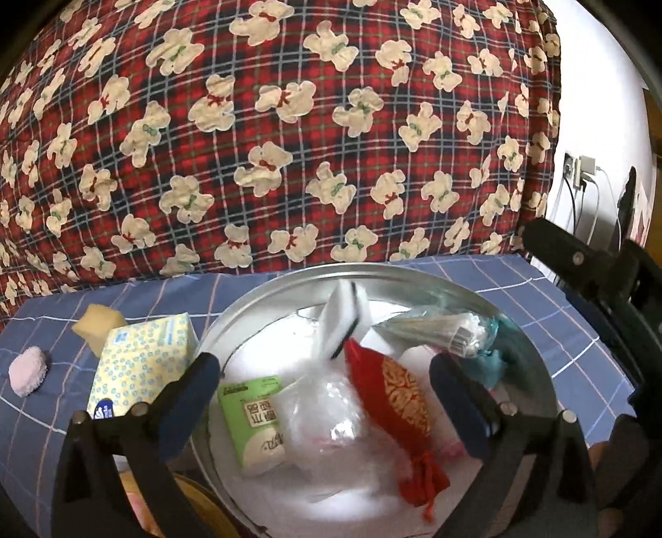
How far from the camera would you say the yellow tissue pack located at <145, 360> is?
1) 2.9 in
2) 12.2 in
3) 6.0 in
3
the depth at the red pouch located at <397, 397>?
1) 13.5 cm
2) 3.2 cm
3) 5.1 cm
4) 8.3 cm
1
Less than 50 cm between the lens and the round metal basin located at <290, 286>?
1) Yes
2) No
1
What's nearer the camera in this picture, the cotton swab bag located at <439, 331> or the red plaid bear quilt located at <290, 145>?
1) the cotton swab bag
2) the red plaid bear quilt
1
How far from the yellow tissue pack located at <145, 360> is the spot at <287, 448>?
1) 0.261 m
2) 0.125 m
2
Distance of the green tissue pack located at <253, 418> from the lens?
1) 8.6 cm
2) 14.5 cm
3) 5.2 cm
2
